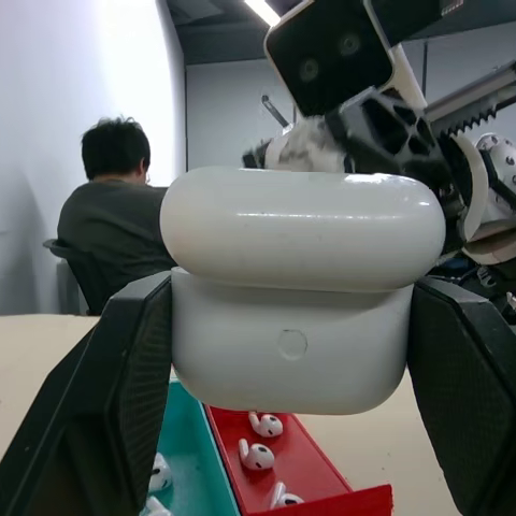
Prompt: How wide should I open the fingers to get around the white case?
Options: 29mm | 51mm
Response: 51mm

